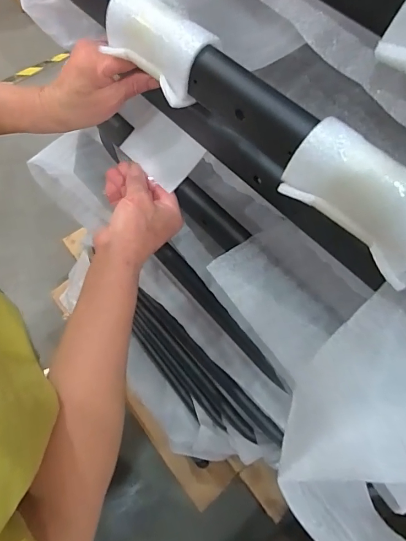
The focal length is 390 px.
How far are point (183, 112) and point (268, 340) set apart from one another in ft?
0.68

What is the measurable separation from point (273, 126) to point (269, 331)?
176 mm

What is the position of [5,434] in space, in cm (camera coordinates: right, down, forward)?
(-10.8, 8.6, 21.4)

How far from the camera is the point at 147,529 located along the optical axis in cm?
118.0

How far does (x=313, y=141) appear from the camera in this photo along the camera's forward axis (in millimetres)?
209

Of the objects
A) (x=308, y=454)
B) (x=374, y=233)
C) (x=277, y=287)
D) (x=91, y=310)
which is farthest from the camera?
(x=277, y=287)

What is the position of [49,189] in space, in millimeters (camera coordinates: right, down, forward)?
(-254, -136, 600)

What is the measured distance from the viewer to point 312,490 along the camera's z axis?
300 millimetres

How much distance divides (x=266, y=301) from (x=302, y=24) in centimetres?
21.1

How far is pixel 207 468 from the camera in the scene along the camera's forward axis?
1061 mm

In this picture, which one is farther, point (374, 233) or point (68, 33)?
point (68, 33)

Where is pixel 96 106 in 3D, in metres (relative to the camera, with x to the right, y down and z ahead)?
(-0.092, -0.143, 0.308)

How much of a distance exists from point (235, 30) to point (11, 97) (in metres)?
0.19

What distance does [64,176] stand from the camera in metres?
0.52

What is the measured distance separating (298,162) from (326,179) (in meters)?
0.02

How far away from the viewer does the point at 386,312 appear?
0.27m

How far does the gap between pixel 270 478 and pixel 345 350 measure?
96.5 cm

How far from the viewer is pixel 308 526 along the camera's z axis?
0.29 m

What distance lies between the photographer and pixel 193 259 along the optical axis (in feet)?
1.42

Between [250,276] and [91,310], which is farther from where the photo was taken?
[250,276]

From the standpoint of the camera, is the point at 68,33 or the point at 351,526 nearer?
the point at 351,526

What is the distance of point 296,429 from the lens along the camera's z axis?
29.0cm

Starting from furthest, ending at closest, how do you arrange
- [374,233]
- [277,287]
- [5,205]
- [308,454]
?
[5,205] → [277,287] → [308,454] → [374,233]
